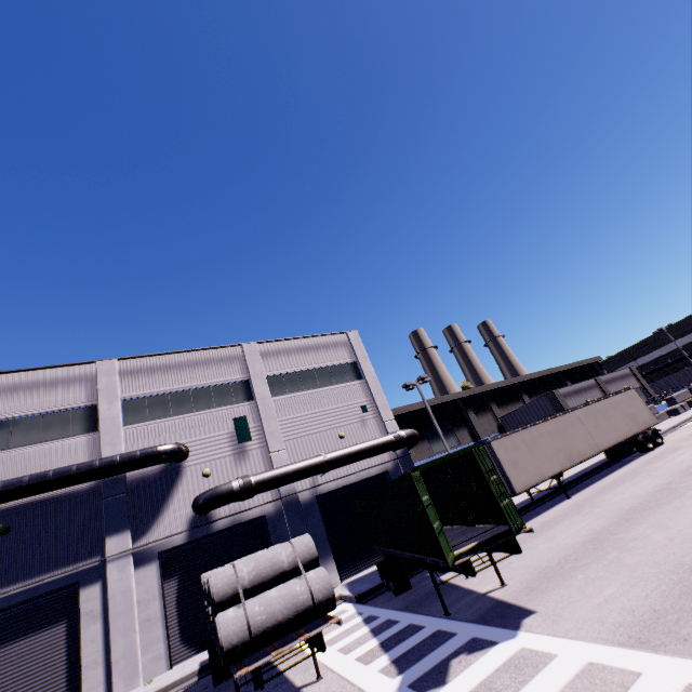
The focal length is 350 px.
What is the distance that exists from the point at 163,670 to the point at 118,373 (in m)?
14.0

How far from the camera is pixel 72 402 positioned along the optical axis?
18016 millimetres

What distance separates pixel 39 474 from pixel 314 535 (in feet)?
43.0

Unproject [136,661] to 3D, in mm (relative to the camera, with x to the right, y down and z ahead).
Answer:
(-8409, 12668, 13906)

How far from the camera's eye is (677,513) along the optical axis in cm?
1004

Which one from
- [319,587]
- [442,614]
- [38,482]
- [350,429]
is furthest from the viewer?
[350,429]

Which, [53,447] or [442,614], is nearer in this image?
[442,614]

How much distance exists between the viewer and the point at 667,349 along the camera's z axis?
5634 cm

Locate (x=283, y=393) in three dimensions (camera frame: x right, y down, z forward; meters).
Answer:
(-4.07, 3.08, 22.64)

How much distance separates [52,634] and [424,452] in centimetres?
2968

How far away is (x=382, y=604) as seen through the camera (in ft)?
41.2

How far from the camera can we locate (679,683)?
172 inches

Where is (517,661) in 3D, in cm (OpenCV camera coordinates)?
(304, 559, 614)

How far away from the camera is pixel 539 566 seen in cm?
1023

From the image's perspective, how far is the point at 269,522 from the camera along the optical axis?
60.1ft

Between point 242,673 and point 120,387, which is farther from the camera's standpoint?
point 120,387

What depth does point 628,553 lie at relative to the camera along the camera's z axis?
8688mm

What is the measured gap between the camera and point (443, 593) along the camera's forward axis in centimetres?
1120

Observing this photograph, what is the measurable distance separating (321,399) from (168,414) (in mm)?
9186

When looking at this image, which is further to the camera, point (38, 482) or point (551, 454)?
point (551, 454)

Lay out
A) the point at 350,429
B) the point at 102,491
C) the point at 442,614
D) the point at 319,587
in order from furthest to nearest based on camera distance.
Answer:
the point at 350,429 > the point at 102,491 > the point at 442,614 > the point at 319,587

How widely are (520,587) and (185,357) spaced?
65.2 ft

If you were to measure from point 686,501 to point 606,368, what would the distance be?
65.7 meters
